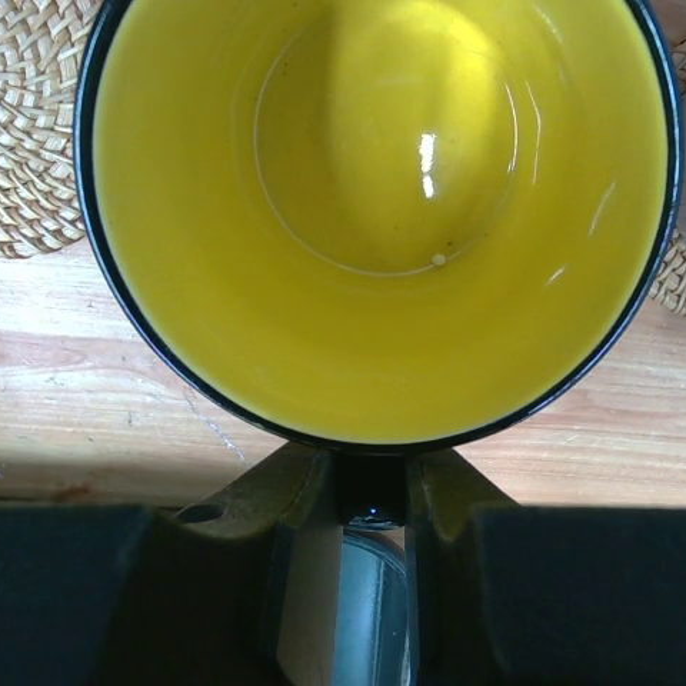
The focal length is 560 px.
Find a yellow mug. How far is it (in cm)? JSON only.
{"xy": [380, 220], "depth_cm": 15.8}
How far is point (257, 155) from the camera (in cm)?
14.5
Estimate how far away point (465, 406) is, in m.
0.101
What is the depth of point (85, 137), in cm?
7.9
